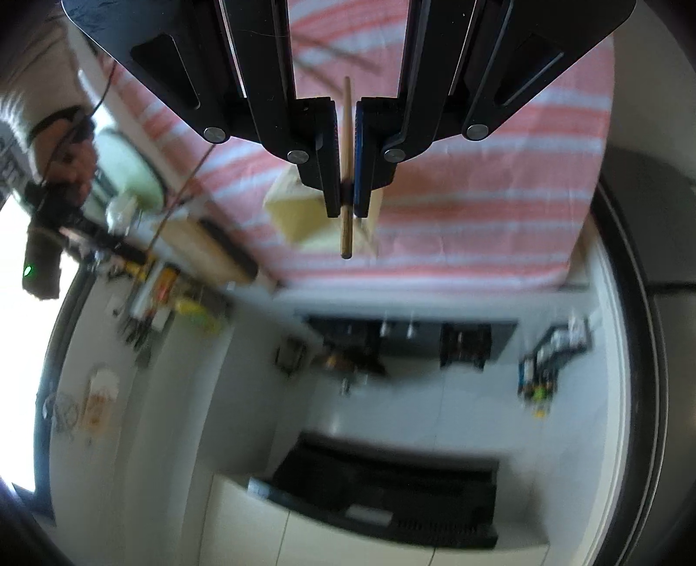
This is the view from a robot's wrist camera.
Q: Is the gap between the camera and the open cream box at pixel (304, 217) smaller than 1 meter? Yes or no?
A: Yes
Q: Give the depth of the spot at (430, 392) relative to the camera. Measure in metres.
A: It's about 1.09 meters away.
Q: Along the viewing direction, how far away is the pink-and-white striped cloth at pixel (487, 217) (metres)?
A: About 0.46 meters.
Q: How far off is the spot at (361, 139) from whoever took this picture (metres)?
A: 0.08 meters from the camera.
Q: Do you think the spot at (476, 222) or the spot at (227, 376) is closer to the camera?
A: The spot at (476, 222) is closest.
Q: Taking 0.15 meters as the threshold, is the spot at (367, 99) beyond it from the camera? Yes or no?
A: No
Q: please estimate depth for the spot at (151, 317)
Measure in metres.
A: The depth is 0.79 meters.
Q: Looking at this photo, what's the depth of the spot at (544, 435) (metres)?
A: It's about 0.73 meters away.
